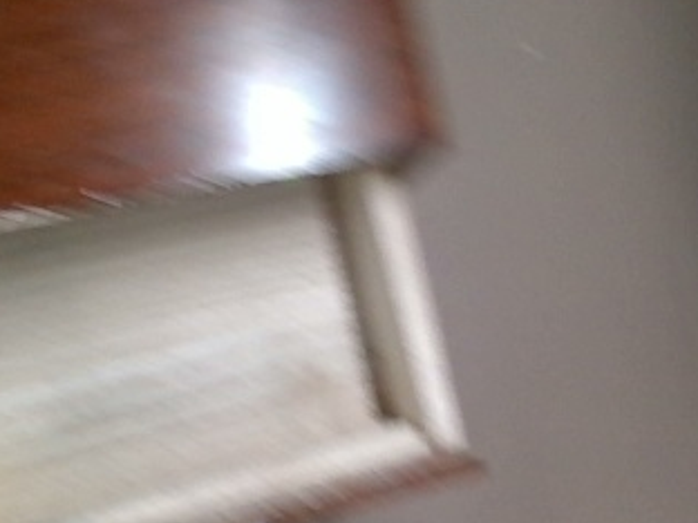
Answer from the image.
Query: Estimate how far from the lens the point at (336, 322) is.
1) 179.5 centimeters 2) 40.1 centimeters 3) 84.8 centimeters
Result: 2
Query: From this vantage point, how far off is the point at (618, 459)?
1) 92.0 centimeters 2) 157.5 centimeters 3) 269.9 centimeters 4) 53.7 centimeters
Result: 4
Query: what is distance of the point at (7, 164) to the camera
1) 79.9 centimeters 2) 29.2 centimeters 3) 48.3 centimeters 4) 17.7 centimeters
Result: 2
Query: Can you tell how far the point at (97, 434) is from the camera?
1) 36.8 centimeters 2) 24.2 centimeters
Result: 1
